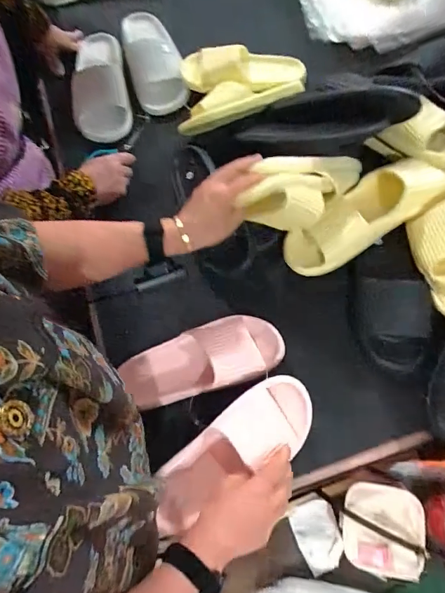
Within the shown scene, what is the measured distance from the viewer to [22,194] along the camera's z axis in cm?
60.2

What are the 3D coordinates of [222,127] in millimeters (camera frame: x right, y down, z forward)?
(1, -313, 743)

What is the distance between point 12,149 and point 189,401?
1.436 ft

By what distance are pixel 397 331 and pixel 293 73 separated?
594 mm

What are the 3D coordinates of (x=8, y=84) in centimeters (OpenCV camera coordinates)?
(-28.9, -28.7, 54.5)

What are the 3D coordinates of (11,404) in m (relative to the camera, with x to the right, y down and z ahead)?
(-0.142, 0.073, 0.272)

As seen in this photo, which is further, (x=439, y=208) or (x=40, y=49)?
(x=40, y=49)

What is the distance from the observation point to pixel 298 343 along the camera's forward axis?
0.646 meters

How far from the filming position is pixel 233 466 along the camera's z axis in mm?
506

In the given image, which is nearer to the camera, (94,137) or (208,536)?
(208,536)

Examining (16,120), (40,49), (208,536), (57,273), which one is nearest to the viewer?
(208,536)

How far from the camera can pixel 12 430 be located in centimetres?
26.6

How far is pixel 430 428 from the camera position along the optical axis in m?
0.576

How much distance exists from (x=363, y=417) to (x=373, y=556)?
183 millimetres

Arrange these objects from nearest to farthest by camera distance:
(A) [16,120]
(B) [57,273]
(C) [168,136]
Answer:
(B) [57,273], (A) [16,120], (C) [168,136]

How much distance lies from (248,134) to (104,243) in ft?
1.201

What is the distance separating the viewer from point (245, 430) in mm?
536

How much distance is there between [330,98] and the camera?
2.114 ft

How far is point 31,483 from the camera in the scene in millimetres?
248

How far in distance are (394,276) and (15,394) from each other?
537 mm

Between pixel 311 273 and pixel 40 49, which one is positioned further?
pixel 40 49

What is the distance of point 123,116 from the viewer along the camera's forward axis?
2.604 feet

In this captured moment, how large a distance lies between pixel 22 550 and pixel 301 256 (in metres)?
0.526
